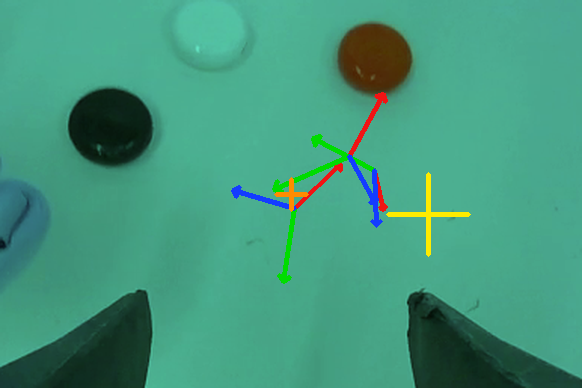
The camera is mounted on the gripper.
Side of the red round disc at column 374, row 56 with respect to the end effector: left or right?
The answer is right.

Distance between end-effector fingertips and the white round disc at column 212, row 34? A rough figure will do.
Around 27 centimetres to the white round disc at column 212, row 34.

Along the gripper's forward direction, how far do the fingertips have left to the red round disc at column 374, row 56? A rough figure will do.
Approximately 25 centimetres.

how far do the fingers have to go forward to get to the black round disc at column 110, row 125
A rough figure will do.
Approx. 19 centimetres.

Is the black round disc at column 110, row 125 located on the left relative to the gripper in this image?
Yep

